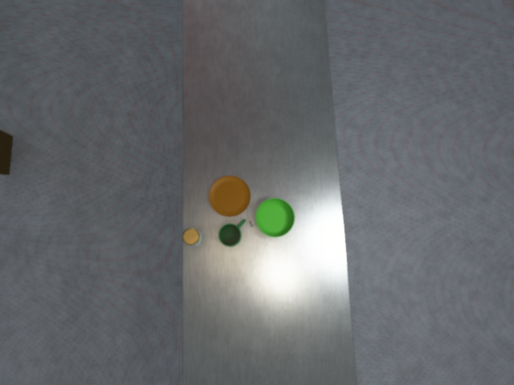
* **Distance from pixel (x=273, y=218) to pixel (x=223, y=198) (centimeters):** 19
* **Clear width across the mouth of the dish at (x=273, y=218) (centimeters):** 13
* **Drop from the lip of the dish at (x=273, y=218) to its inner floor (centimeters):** 4
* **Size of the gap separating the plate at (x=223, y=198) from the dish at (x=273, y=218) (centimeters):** 4
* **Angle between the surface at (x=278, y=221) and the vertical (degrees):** 90
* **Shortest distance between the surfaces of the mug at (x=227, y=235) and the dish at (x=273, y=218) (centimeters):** 3
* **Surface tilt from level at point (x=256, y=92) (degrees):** 0
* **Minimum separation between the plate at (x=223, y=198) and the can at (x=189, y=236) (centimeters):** 8
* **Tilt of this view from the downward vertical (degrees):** 10
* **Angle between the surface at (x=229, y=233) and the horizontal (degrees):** 1
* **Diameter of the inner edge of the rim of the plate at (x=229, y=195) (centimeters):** 14
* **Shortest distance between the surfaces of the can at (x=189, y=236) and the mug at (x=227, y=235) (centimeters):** 5
